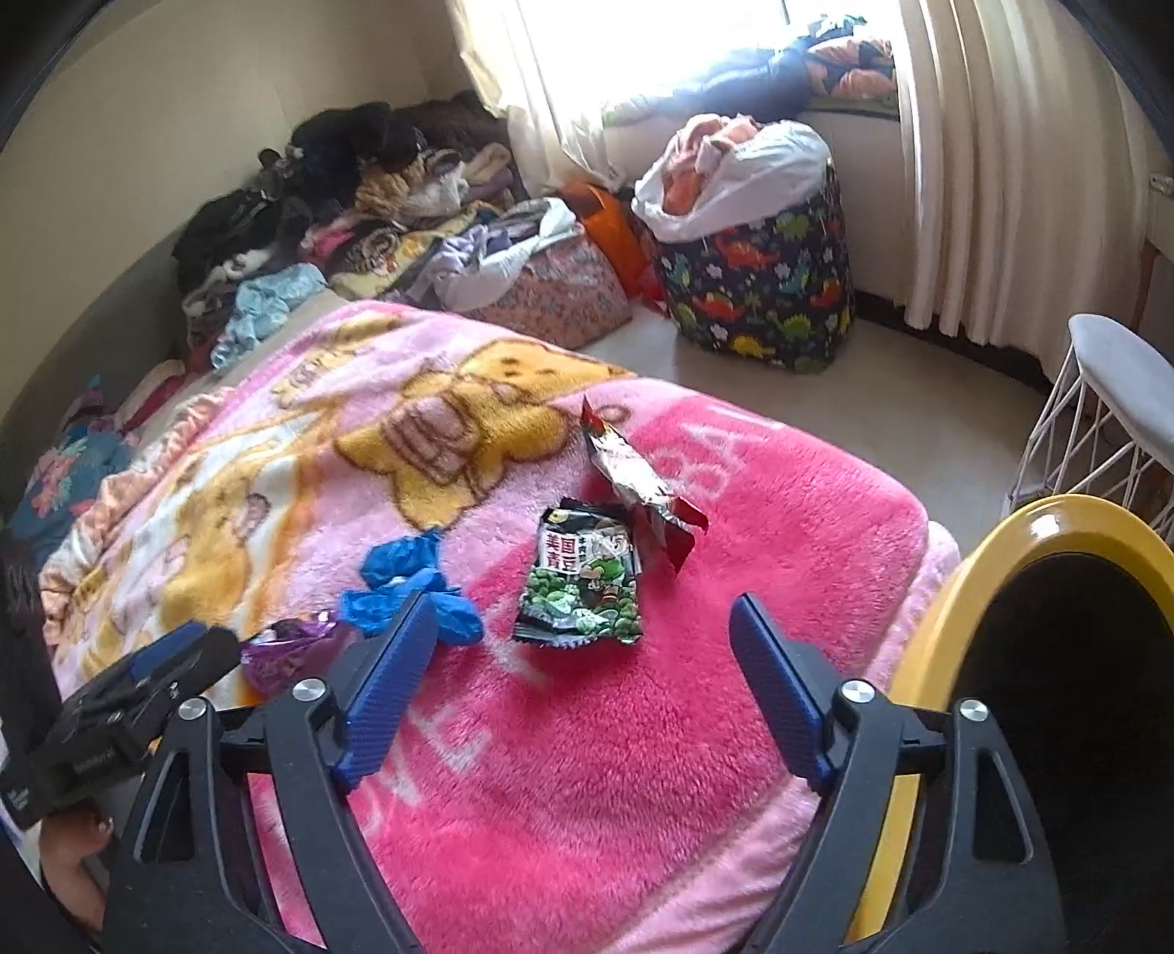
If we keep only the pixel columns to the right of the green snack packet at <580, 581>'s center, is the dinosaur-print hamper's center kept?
yes

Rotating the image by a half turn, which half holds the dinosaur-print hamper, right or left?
left

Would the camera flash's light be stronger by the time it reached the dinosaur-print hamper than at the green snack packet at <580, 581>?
no

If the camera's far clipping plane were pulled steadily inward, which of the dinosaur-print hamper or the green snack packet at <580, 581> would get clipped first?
the dinosaur-print hamper

